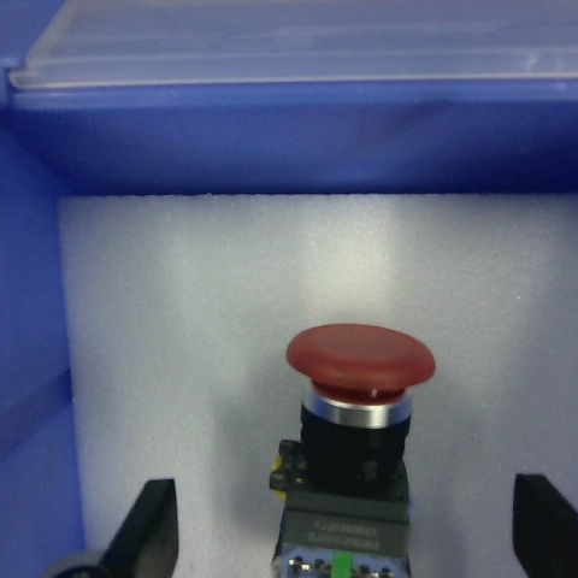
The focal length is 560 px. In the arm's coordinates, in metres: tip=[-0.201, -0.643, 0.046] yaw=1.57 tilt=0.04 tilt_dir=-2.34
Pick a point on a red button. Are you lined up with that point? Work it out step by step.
Red button: pixel (359, 360)
Spot straight below the gripper: (342, 490)
Gap right in the image ≈ 0.005 m
Gap up in the image ≈ 0.041 m
Image right, in the arm's axes = (cos(yaw), sin(yaw)) = (cos(1.57), sin(1.57)) = (0.001, 1.000)
Image up, in the arm's axes = (-sin(yaw), cos(yaw)) = (-1.000, 0.001)
Move = gap right · image right + gap up · image up = 0.005 · (0.001, 1.000) + 0.041 · (-1.000, 0.001) = (-0.041, 0.005) m
Goal = tip + move = (-0.201, -0.643) + (-0.041, 0.005) = (-0.242, -0.638) m
Distance to move = √((-0.041)² + 0.005²) = 0.041 m
Lined up (within 0.02 m)? 0.041 ≥ 0.02, so no
